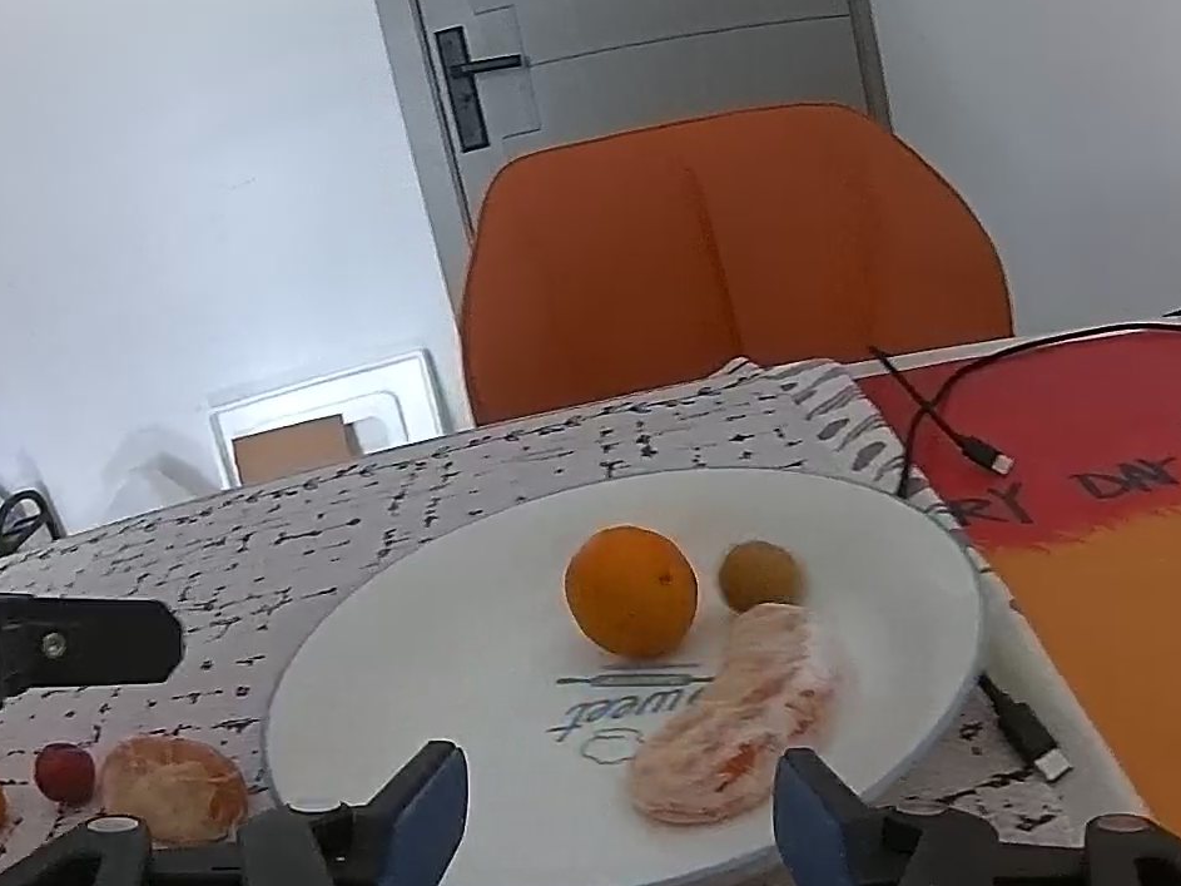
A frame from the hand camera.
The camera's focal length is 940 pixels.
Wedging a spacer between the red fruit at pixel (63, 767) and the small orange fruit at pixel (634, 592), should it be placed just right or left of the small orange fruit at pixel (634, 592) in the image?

left

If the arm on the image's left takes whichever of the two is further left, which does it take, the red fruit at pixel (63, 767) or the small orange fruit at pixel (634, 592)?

the red fruit

